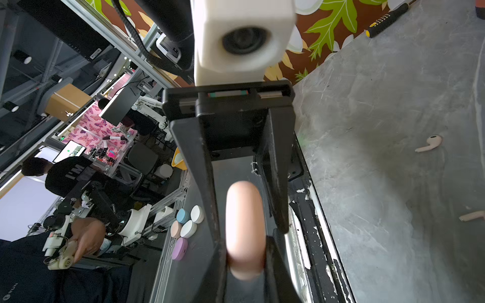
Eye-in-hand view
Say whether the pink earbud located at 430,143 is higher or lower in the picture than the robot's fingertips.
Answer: higher
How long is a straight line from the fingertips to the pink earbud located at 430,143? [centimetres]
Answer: 34.6 centimetres
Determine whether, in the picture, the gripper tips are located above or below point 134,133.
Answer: below
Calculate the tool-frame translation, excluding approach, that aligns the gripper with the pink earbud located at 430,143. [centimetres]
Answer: 29.3 centimetres to the right / 2.1 centimetres down
